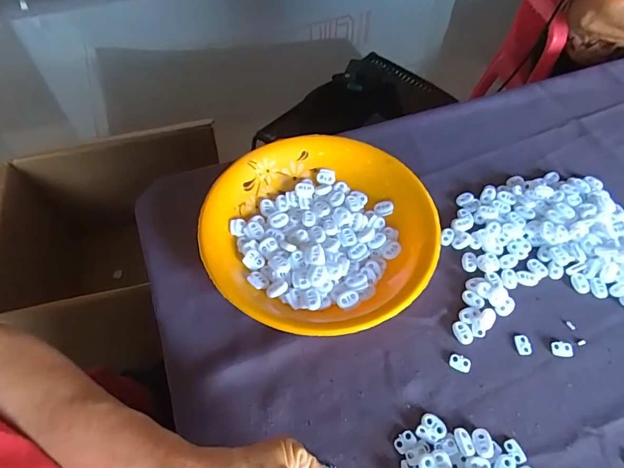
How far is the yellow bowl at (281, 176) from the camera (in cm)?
44.2
